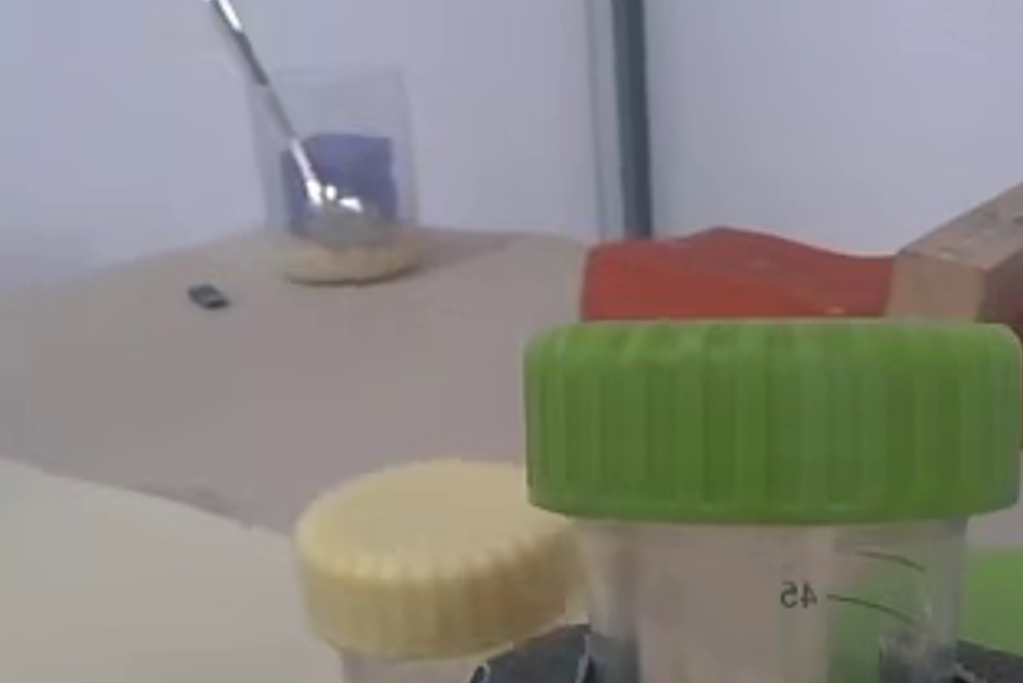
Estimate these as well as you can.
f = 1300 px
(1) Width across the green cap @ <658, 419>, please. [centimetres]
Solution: about 1.1 cm
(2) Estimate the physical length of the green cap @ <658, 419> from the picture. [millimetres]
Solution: about 29 mm
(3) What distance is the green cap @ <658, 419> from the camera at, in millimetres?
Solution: about 74 mm
